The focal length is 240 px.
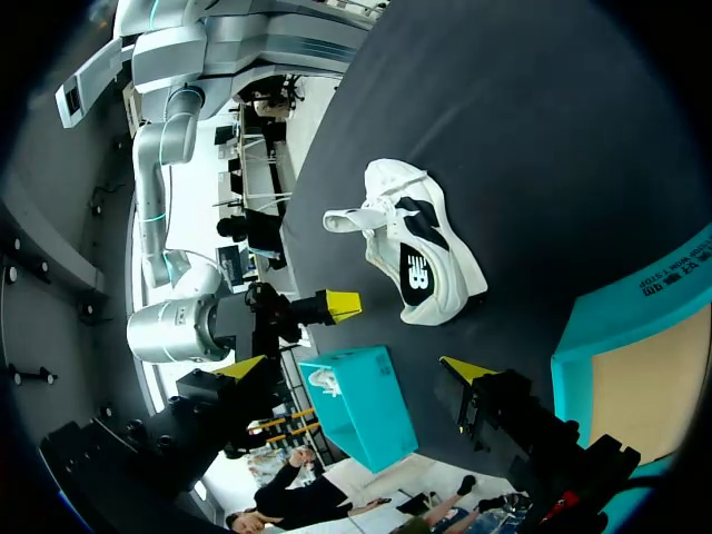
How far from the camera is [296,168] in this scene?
309.1 centimetres

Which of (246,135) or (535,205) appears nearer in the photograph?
(535,205)

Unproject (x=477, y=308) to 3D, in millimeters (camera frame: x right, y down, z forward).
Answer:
(179, 52, 304)

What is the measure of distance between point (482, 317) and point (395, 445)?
1.267ft

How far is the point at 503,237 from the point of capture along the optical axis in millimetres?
253

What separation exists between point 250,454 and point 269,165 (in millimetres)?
4836

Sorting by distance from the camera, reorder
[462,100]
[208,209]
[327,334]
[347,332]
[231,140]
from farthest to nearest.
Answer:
[231,140] > [208,209] > [327,334] > [347,332] > [462,100]

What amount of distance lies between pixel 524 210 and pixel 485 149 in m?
0.10

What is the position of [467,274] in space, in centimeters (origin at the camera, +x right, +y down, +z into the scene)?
(15.6, 0.2, 29.6)

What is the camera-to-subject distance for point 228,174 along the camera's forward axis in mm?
3471

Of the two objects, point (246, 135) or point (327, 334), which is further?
point (246, 135)

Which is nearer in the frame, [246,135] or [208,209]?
[208,209]

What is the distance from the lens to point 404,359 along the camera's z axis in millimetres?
476

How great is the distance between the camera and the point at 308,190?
0.77 m

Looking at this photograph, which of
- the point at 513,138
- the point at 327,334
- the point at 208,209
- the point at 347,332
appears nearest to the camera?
the point at 513,138

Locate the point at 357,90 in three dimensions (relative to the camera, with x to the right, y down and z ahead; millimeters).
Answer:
(8, -428, 432)

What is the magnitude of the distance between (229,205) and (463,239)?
357.2cm

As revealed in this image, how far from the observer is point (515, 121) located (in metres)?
0.19

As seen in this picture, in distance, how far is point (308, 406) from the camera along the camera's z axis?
289.3 cm

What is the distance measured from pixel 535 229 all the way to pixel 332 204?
0.52m

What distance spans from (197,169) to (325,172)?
161.18 inches

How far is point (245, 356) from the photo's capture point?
0.22 metres

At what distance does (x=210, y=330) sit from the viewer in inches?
9.84
